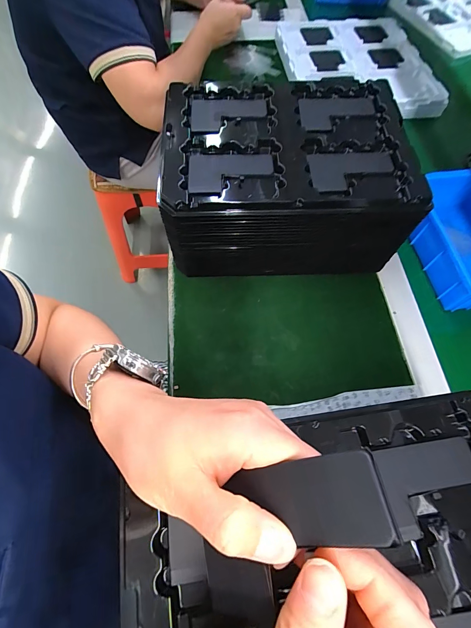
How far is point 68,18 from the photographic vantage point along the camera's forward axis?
0.49 meters

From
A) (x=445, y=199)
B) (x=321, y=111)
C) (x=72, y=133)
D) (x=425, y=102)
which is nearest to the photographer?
(x=321, y=111)

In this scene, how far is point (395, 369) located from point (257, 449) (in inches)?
12.10

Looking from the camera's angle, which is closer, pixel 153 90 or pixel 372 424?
pixel 372 424

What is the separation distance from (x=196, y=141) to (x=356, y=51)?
554mm

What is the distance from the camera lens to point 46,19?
0.51 metres

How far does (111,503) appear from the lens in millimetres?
271

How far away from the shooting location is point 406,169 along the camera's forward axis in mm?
333

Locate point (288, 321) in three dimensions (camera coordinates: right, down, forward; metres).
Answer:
(0.072, 0.010, 0.416)

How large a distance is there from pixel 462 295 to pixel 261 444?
36.8 cm

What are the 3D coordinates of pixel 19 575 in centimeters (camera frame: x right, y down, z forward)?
(-12.5, 15.1, 17.5)

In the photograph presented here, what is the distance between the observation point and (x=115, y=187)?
883 mm

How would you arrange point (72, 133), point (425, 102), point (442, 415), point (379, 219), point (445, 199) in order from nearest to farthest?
point (442, 415), point (379, 219), point (445, 199), point (425, 102), point (72, 133)

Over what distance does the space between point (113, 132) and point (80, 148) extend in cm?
12.7

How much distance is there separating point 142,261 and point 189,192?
35.47 inches

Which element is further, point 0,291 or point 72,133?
point 72,133

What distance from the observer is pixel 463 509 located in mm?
220

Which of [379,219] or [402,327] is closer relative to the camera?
[379,219]

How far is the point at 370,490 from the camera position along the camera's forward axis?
11.6 centimetres

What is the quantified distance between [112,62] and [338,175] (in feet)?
1.43

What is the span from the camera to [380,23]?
698 mm

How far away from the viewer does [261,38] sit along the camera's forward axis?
2.363ft

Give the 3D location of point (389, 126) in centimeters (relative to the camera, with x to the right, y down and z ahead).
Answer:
(18.4, -22.4, 36.2)
